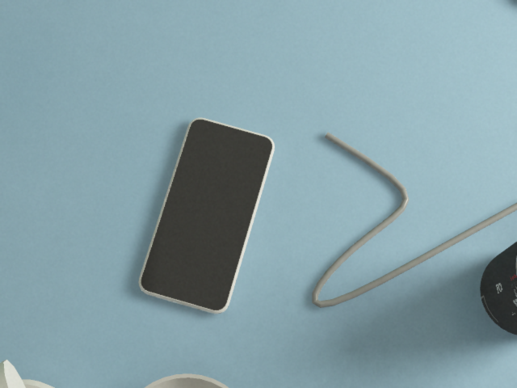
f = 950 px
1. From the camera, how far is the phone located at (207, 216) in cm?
79.5 cm.
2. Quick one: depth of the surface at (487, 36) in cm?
85.6 cm.
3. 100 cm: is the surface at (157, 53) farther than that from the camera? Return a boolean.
False
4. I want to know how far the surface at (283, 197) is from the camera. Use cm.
81.0 cm.
